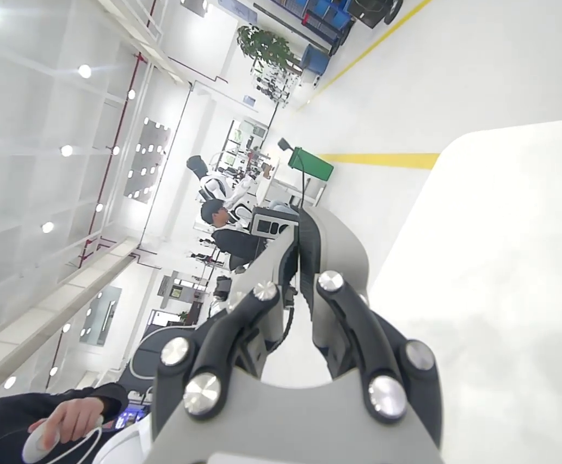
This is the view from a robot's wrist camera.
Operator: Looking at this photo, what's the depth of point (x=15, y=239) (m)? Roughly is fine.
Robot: 4.8m.
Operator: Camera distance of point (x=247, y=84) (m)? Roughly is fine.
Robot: 6.3m.
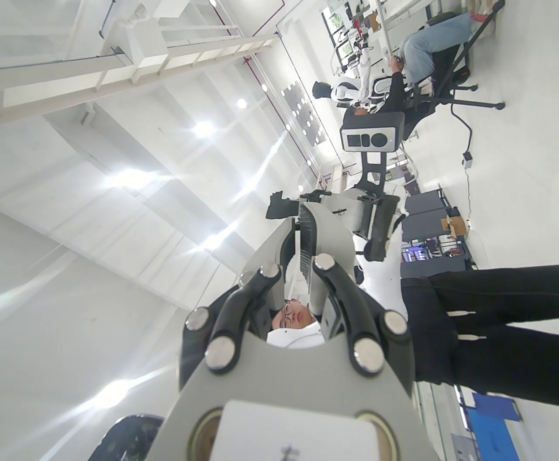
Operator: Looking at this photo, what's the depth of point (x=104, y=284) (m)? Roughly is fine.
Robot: 3.2m.
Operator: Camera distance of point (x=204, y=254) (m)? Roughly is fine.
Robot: 4.4m.
